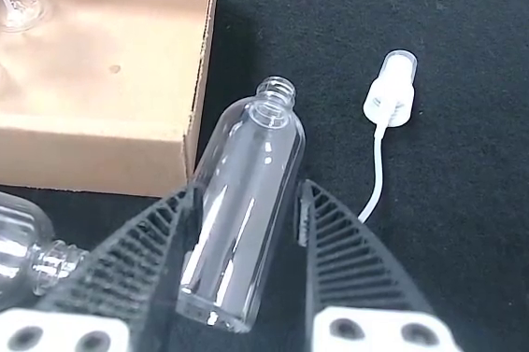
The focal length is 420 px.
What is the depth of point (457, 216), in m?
0.20
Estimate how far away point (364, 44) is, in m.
0.26
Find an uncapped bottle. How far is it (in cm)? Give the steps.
Position in the image: (251, 138)
Opposite edges: (203, 323), (276, 76)
Apparent size = sqrt((276 - 203)^2 + (323 - 76)^2) = 258 px
Real size: about 11.2 cm
Depth = focal length * real size / apparent size = 420 * 11.2 / 258 = 18.2 cm
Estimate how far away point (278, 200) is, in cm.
16.8
